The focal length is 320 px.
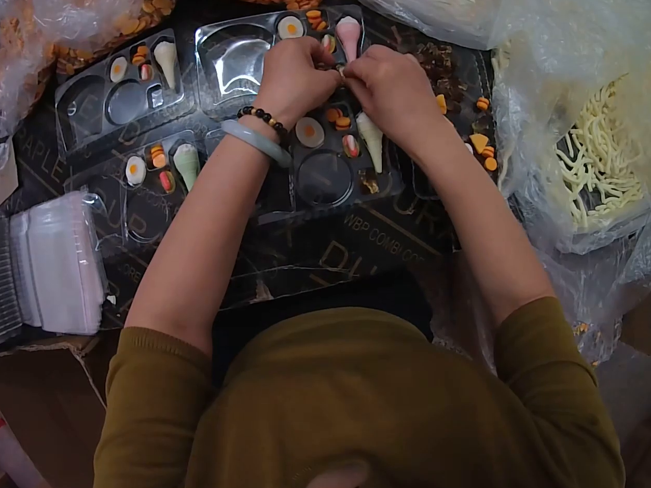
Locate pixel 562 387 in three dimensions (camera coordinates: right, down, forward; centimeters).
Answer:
(19.6, 11.9, 18.9)

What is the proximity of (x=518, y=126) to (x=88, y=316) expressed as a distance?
0.600 meters

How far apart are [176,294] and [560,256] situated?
0.531 m

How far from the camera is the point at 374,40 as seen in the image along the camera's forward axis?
33.4 cm

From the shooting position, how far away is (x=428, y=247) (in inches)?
14.44

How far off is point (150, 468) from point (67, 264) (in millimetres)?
319

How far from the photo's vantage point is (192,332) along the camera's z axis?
24.8 cm

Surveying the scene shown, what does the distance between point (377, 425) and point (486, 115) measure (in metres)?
0.375

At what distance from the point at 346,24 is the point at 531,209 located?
1.084 feet

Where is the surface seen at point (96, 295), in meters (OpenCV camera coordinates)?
(-0.307, 0.072, 0.342)

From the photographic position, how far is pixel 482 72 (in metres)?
0.340

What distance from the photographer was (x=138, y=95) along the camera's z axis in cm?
31.8

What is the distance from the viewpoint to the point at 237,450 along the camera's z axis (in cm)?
17.1

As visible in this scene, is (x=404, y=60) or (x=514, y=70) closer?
(x=404, y=60)

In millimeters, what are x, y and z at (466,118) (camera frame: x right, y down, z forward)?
(180, -159, 354)

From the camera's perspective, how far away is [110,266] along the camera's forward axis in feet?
1.132

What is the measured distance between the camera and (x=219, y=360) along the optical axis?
1.470 feet

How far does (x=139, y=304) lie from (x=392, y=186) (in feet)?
0.952

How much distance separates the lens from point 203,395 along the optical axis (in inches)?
8.72
